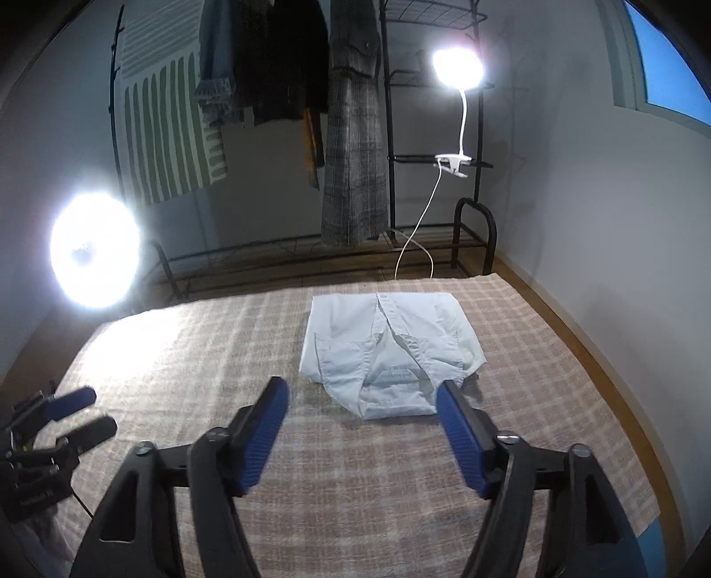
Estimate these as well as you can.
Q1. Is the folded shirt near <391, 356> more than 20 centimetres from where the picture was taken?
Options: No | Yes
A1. Yes

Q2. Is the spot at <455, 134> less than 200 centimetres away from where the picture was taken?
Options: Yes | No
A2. Yes

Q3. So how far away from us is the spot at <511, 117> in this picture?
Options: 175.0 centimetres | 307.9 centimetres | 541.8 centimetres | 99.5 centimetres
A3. 99.5 centimetres

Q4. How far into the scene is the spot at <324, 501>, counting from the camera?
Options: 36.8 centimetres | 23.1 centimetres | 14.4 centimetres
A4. 23.1 centimetres

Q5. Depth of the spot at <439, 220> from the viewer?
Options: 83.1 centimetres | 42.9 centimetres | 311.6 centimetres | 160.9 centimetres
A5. 160.9 centimetres

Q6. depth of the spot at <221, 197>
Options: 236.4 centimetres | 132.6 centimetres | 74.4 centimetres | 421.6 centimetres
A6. 132.6 centimetres

